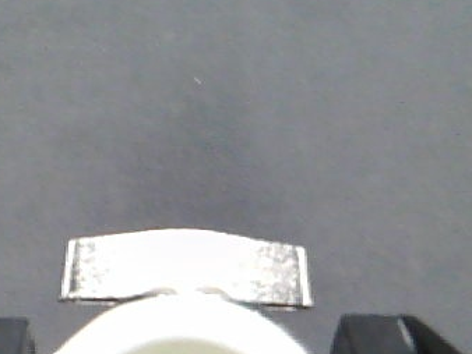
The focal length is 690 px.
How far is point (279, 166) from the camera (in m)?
0.55
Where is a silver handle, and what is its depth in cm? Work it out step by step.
Pixel: (186, 269)
Endpoints: (64, 263), (307, 269)
Apparent size = sqrt((307 - 64)^2 + (269 - 263)^2) = 243 px
True size ≈ 4.9 cm
Distance = focal length * true size / apparent size = 690 * 4.9 / 243 = 13.9 cm
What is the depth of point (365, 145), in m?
0.56
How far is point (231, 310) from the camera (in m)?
0.10
